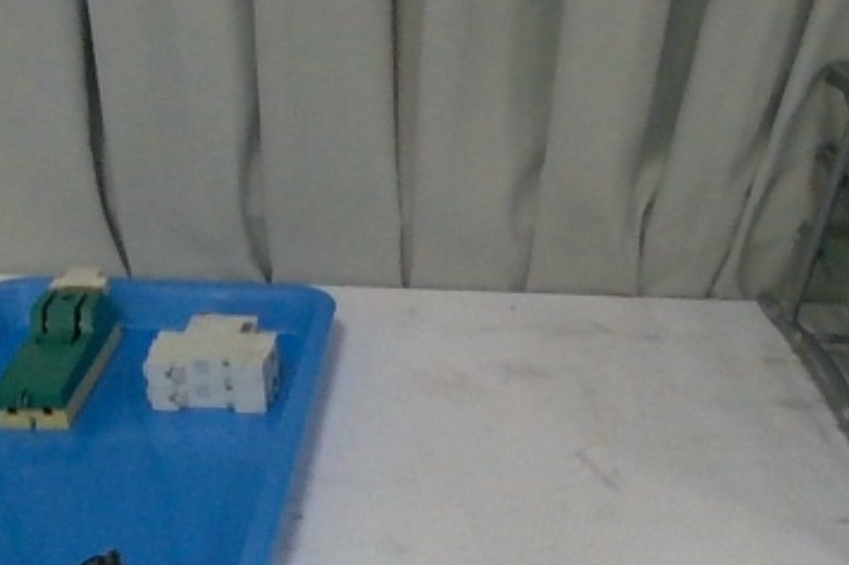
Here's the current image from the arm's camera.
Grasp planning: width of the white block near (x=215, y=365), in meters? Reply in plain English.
For the white block near (x=215, y=365), the width is 0.083 m.
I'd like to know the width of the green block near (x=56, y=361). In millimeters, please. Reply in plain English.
The green block near (x=56, y=361) has a width of 55 mm.
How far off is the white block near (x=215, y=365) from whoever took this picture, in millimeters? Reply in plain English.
Along the camera's viewing axis, the white block near (x=215, y=365) is 589 mm out.
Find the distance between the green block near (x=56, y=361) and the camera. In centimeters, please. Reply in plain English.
The depth of the green block near (x=56, y=361) is 60.4 cm.
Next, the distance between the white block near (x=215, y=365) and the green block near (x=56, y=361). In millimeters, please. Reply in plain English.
The Euclidean distance from the white block near (x=215, y=365) to the green block near (x=56, y=361) measures 106 mm.
